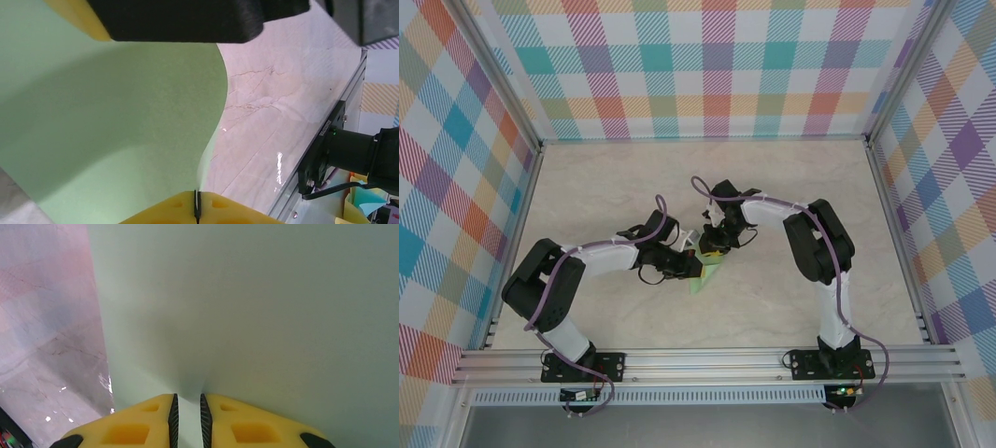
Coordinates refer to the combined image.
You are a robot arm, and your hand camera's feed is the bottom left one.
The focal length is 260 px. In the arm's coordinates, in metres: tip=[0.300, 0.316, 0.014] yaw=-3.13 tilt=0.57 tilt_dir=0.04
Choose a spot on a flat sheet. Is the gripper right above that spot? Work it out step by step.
Flat sheet: pixel (241, 281)
Spot straight below the gripper: (195, 400)
Offset right in the picture: about 0.015 m
Offset up in the picture: about 0.050 m
Picture right, in the arm's axes = (cos(yaw), sin(yaw)) = (cos(-3.13), sin(-3.13)) = (-1.000, -0.012)
Picture up, in the arm's axes = (-sin(yaw), cos(yaw)) = (0.012, -1.000)
Move = offset right * picture right + offset up * picture up = 0.015 * (-1.000, -0.012) + 0.050 * (0.012, -1.000) = (-0.014, -0.050) m
Target = tip + move = (0.300, 0.316) + (-0.014, -0.050) = (0.286, 0.266) m
Length of the move = sqrt((-0.014)^2 + (-0.050)^2) = 0.052 m
Lined up (within 0.02 m)? 0.052 >= 0.02, so no
